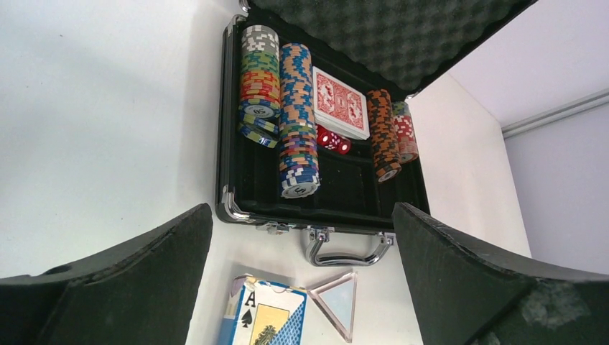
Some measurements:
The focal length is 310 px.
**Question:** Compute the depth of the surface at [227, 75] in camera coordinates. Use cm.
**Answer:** 28.4 centimeters

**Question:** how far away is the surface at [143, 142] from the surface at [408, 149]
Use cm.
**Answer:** 32.3 centimeters

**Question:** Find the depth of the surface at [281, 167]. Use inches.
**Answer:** 11.4 inches

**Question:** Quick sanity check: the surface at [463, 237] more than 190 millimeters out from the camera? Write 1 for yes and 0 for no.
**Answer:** 0

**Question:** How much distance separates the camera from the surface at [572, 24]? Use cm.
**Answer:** 61.4 centimeters

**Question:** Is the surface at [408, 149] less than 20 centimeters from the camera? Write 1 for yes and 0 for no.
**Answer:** 0

